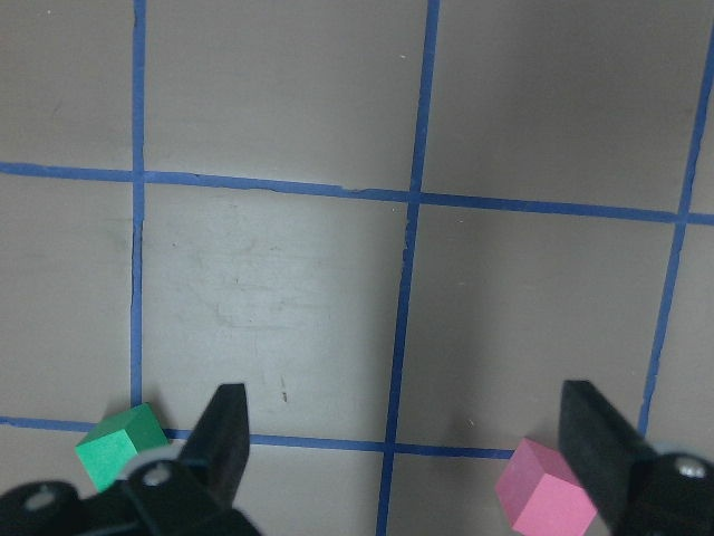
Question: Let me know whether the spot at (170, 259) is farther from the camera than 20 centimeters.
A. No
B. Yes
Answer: B. Yes

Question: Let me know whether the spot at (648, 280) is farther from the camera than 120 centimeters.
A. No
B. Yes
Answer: A. No

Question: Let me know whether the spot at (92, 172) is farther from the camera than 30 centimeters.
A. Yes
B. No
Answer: A. Yes

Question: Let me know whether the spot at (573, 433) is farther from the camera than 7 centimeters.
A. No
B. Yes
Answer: B. Yes

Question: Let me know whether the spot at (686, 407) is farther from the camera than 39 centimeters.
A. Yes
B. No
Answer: A. Yes

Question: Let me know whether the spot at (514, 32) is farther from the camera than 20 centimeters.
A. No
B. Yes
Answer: B. Yes

